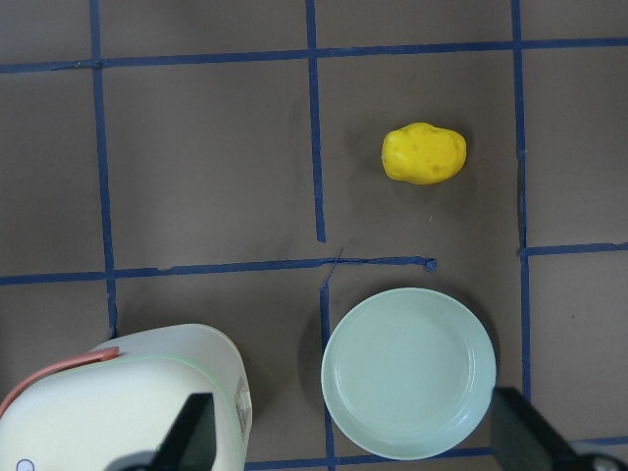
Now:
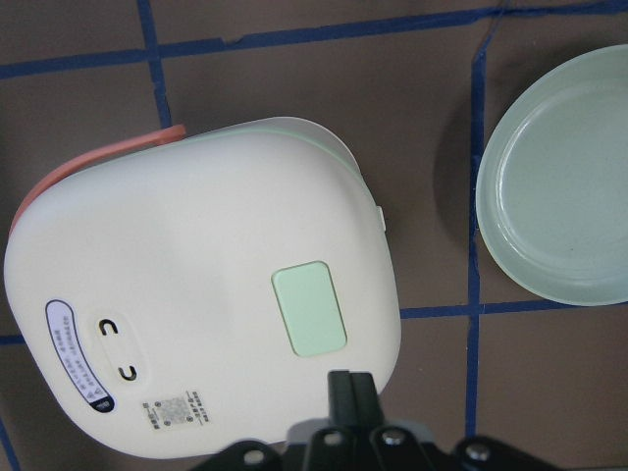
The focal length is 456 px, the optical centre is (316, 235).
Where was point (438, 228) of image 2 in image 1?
[302, 398]
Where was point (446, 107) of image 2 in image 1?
[304, 317]
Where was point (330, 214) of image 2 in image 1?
hidden
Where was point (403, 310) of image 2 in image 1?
[279, 462]
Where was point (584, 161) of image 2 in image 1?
[395, 355]
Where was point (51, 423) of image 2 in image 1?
out of view
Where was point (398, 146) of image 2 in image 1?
[273, 341]
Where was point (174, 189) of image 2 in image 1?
[104, 393]
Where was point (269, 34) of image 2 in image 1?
[189, 267]
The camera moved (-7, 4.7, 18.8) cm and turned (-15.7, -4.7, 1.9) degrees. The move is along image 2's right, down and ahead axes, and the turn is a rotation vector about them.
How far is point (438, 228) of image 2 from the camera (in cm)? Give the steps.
Match in image 1: (302, 398)
Lens distortion: small
Corrected for the turn = (302, 398) rotated by (15.7, 4.7, -1.9) degrees = (342, 266)
Parallax in x = 342 - 438 = -96 px
Pixels from centre = 342 - 316 = 26 px
Depth = (focal length * move right - pixels from centre * move ahead) / parallax = (456 * (-7) - 26 * 18.8) / (-96) = (-3192 - 488.8) / (-96) = -3680.8 / (-96) = 38.3 cm
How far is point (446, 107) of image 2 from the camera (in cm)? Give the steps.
Match in image 1: (304, 317)
Lens distortion: small
Corrected for the turn = (304, 317) rotated by (15.7, 4.7, -1.9) degrees = (342, 191)
Parallax in x = 342 - 446 = -104 px
Pixels from centre = 342 - 316 = 26 px
Depth = (focal length * move right - pixels from centre * move ahead) / parallax = (456 * (-7) - 26 * 18.8) / (-104) = (-3192 - 488.8) / (-104) = -3680.8 / (-104) = 35.4 cm
